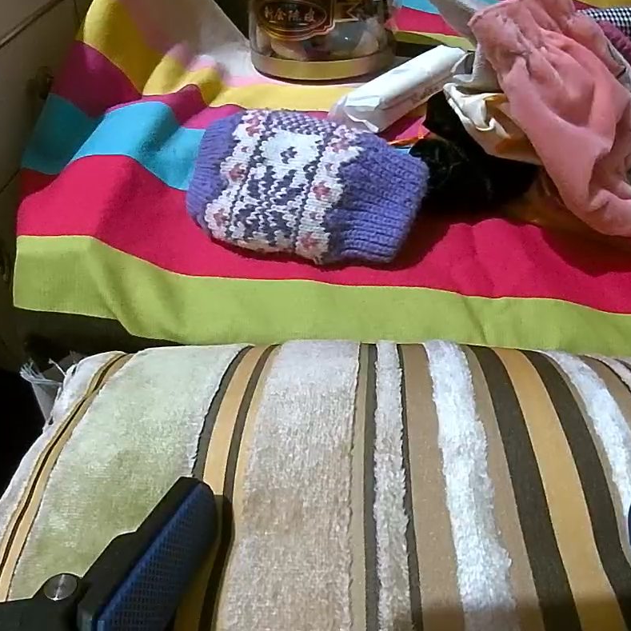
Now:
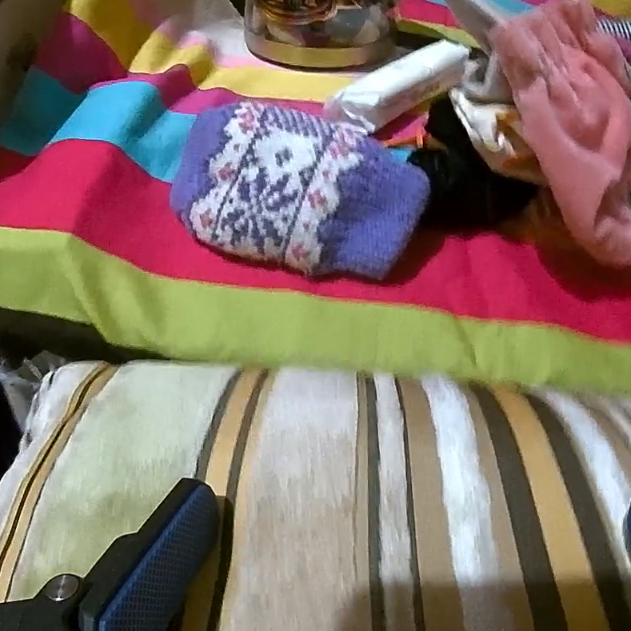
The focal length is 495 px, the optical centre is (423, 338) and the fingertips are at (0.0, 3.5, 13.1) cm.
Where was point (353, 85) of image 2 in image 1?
[355, 91]
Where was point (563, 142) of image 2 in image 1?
[548, 117]
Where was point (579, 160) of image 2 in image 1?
[566, 133]
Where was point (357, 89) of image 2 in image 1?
[358, 95]
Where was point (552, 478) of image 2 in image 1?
[551, 424]
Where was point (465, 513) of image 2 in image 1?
[461, 455]
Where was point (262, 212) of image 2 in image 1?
[271, 206]
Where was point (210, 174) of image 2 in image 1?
[222, 176]
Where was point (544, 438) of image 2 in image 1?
[543, 388]
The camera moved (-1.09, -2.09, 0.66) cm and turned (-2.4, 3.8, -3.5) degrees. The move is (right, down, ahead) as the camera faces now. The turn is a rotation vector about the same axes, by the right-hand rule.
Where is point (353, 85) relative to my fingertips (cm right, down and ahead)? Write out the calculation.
Match in image 1: (355, 91)
Lens distortion: significant, but it mostly cancels in the depth
Corrected for the turn = (355, 91) rotated by (2.4, -3.8, 3.5) degrees = (336, 57)
Shift in y = 57 - 85 = -28 px
Pixels from centre = 57 - 338 = -281 px
Depth = (focal length * move down - pixels from centre * move ahead) / shift = (495 * (-2.09) - (-281) * 0.66) / (-28) = (-1034.55 - (-185.46)) / (-28) = -849.09 / (-28) = 30.3 cm
Right of the camera ≈ -4.7 cm
Down from the camera ≈ -17.3 cm
From the fingertips = (right, down, depth) - fingertips = (-4.7, -17.3, 30.3) - (0.0, 3.5, 13.1) = (-4.7, -20.8, 17.2) cm
Between the fingers? no
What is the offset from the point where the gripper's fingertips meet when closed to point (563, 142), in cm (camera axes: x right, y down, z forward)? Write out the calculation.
Match in image 1: (548, 117)
Lens distortion: too large to triangulate
Estimated depth ≈ 20.3 cm
Right of the camera ≈ 6.2 cm
Down from the camera ≈ -8.7 cm
From the fingertips = (right, down, depth) - fingertips = (6.2, -8.7, 20.3) - (0.0, 3.5, 13.1) = (6.2, -12.2, 7.2) cm
Between the fingers? no
